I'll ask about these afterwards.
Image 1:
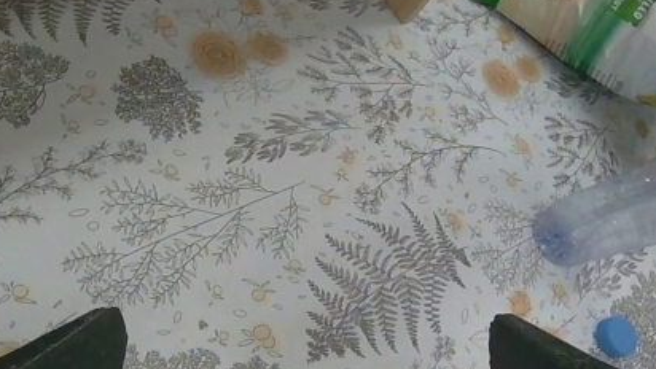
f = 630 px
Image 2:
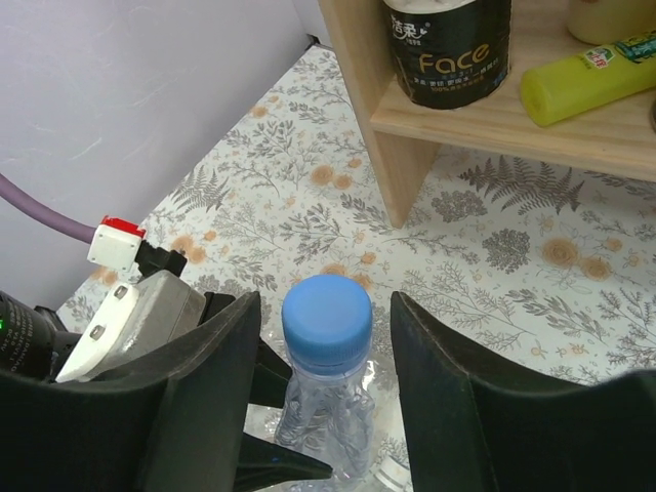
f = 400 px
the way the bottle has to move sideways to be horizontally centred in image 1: left.
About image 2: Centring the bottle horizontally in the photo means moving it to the left.
